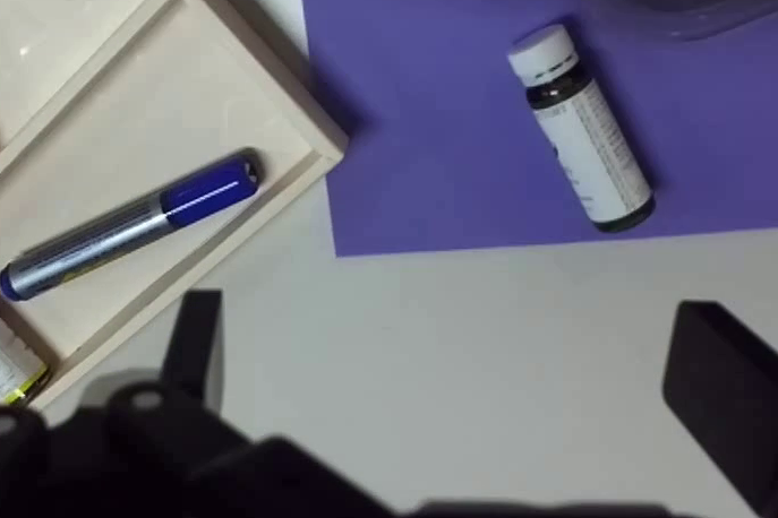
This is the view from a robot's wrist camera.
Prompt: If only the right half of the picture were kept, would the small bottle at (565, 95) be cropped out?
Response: no

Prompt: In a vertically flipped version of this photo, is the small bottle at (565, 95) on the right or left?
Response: right

